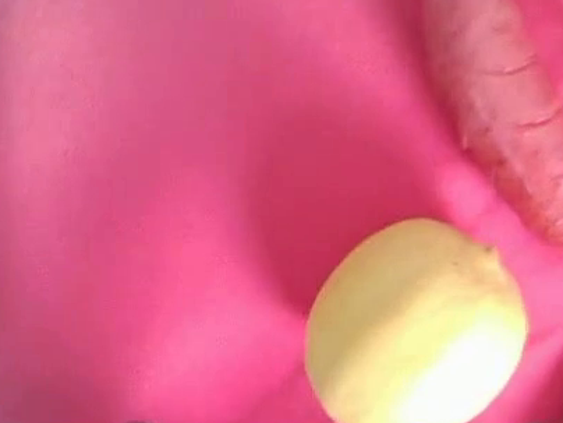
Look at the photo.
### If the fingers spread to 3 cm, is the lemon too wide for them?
yep

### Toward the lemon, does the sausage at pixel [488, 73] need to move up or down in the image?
down

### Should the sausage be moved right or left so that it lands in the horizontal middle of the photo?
left

